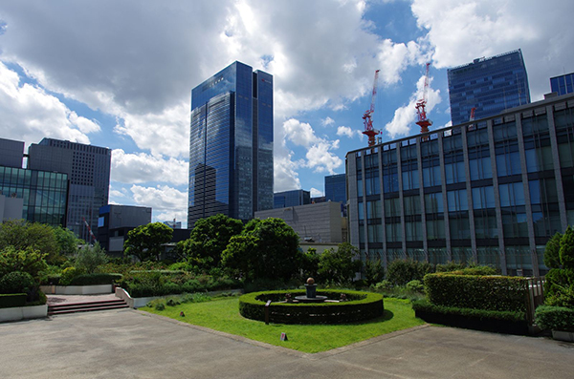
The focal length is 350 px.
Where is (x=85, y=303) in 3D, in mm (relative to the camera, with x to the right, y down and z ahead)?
(-14269, 8067, 24750)

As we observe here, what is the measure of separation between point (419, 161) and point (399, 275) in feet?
69.0

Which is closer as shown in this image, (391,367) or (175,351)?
(391,367)

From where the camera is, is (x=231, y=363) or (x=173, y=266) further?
(x=173, y=266)

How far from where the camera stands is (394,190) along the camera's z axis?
167 ft

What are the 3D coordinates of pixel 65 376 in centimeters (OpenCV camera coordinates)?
(-655, 554, 1033)

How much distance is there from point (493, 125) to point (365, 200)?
19649 millimetres

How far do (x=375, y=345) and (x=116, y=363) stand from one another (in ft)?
30.5

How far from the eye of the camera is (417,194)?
48.3 metres

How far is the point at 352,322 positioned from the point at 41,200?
7702 cm

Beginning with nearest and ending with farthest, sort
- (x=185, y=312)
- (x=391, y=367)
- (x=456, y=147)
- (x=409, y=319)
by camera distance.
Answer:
(x=391, y=367) < (x=409, y=319) < (x=185, y=312) < (x=456, y=147)

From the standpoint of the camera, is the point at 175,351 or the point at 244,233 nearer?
the point at 175,351

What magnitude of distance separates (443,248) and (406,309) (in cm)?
2733

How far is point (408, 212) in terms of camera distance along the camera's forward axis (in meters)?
49.1

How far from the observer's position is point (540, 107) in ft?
129

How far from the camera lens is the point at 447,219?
45.0 m

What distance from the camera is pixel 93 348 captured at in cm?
1355

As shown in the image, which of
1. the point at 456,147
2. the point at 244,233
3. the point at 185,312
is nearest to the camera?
the point at 185,312

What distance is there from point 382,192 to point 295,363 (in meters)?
43.4

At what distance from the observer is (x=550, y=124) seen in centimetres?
3847

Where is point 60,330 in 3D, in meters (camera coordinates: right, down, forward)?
(-11.16, 6.99, 17.23)

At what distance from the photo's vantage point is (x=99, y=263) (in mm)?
34906

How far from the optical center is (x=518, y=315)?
14.8m
